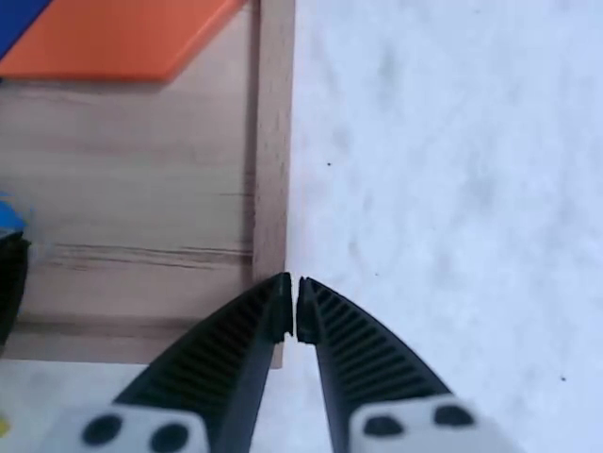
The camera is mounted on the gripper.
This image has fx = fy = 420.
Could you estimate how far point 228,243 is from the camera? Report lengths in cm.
Point 228,243 sits about 13.4 cm away.
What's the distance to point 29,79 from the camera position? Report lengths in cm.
Close to 12.3 cm.
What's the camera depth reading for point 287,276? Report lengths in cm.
12.4 cm from the camera.
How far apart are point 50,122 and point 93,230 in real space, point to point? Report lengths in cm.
Around 3.4 cm, point to point.
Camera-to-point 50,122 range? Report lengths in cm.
12.7 cm, roughly.
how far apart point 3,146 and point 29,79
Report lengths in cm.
Around 2.2 cm.
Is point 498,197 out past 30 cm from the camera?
no
